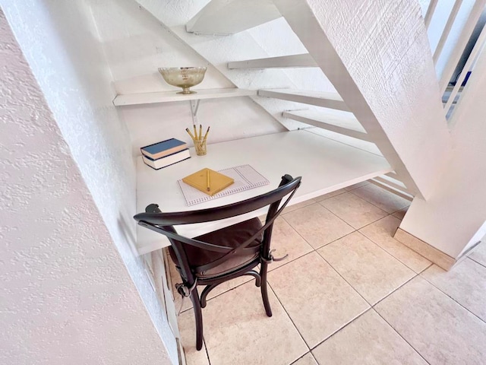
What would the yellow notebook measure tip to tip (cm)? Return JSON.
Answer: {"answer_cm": 20.4}
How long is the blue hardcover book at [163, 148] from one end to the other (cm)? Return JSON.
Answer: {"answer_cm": 21.4}
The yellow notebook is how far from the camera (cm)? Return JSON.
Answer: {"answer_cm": 92.8}
